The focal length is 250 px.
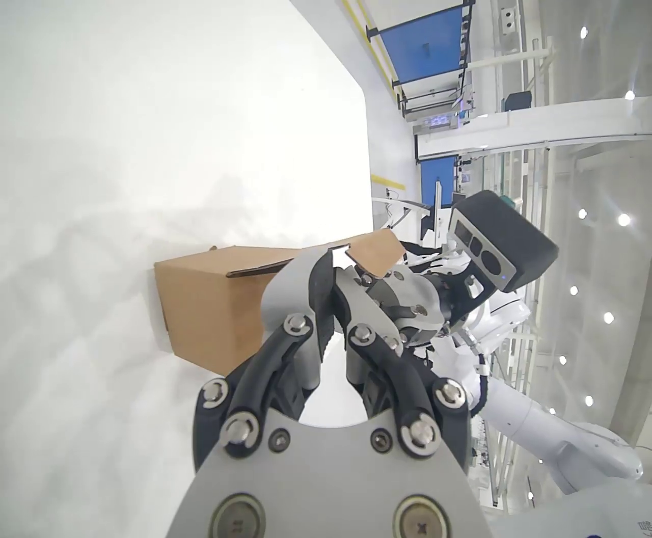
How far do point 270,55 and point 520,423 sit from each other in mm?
700

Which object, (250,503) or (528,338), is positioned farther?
(528,338)

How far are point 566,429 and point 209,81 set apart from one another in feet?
2.40

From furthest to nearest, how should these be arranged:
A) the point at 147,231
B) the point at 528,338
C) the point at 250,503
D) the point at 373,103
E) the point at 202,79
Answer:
the point at 528,338
the point at 373,103
the point at 202,79
the point at 147,231
the point at 250,503

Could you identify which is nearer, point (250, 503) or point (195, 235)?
point (250, 503)

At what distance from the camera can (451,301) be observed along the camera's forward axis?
0.24 metres

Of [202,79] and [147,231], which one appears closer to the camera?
[147,231]

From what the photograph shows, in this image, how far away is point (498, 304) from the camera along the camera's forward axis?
27.2 cm

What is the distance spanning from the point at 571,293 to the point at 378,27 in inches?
233.91

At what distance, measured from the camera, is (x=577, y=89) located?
3.61 meters

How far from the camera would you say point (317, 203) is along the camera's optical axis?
43.6cm

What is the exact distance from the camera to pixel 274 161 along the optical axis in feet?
1.06

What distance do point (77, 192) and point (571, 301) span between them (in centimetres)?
697.7

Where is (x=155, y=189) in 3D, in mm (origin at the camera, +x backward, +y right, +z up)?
(-188, -142, 63)

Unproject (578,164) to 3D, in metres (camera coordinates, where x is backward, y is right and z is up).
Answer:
(-4.364, 4.781, 2.034)

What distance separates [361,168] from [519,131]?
16.594ft

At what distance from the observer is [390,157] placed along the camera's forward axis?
374.5 centimetres

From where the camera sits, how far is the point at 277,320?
98 millimetres

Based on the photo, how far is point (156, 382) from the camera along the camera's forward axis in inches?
7.58

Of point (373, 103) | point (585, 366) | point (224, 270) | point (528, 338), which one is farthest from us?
point (528, 338)

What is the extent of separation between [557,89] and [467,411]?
249.57 inches

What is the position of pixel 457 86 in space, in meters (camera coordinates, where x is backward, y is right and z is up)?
(-3.786, 2.004, 2.964)

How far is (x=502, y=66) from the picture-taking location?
4160mm
